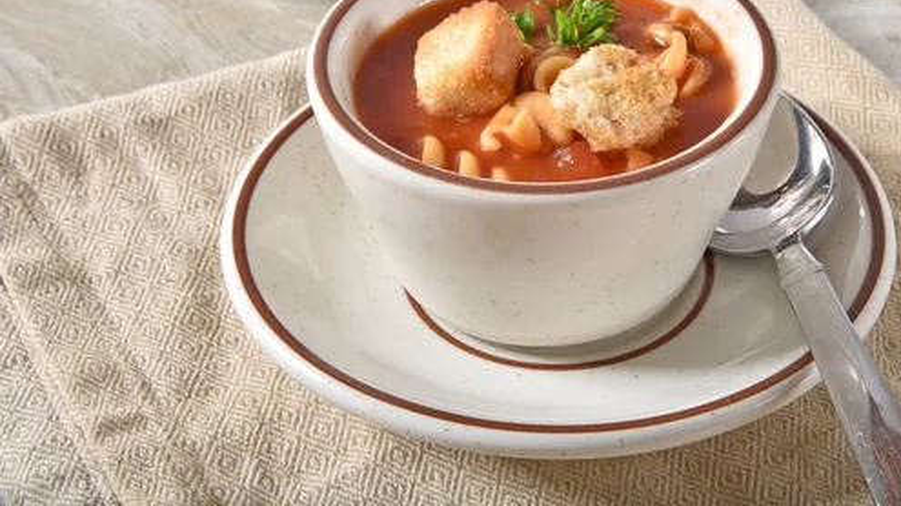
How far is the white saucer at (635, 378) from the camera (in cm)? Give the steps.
Opposite edges: (219, 260), (894, 277)
True span ≈ 13.7 cm
Apparent span = √((894 - 219)² + (277 - 260)²) = 675 px
Focal length ≈ 2530 px
Depth = focal length × true span / apparent span = 2530 × 13.7 / 675 = 51.3 cm
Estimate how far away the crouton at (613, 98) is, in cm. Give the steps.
Opposite edges: (549, 96), (677, 96)
True span ≈ 2.5 cm
Apparent span = 677 - 549 = 128 px
Depth = focal length × true span / apparent span = 2530 × 2.5 / 128 = 49.4 cm
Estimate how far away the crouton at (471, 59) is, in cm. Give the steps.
Opposite edges: (480, 1), (480, 116)
True span ≈ 2.4 cm
Apparent span = 116 - 1 = 115 px
Depth = focal length × true span / apparent span = 2530 × 2.4 / 115 = 52.8 cm
